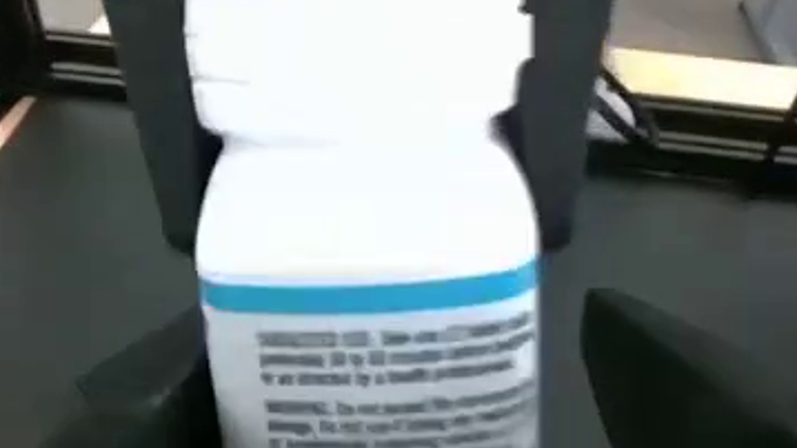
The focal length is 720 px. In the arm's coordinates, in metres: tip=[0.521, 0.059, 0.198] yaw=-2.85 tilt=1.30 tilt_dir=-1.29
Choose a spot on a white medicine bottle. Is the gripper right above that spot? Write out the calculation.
White medicine bottle: at (374, 302)
Going straight down, the gripper lands at: (412, 315)
Gap right in the image ≈ -0.007 m
Gap up in the image ≈ -0.025 m
Image right, in the arm's axes = (cos(yaw), sin(yaw)) = (cos(-2.85), sin(-2.85)) = (-0.958, -0.287)
Image up, in the arm's axes = (-sin(yaw), cos(yaw)) = (0.287, -0.958)
Move = gap right * image right + gap up * image up = -0.007 * (-0.958, -0.287) + (-0.025) * (0.287, -0.958) = (0.000, 0.026) m
New position = tip + move = (0.521, 0.059) + (0.000, 0.026) = (0.521, 0.085) m
Distance to move = sqrt(0.000^2 + 0.026^2) = 0.026 m
Lined up (within 0.02 m)? 0.026 >= 0.02, so no
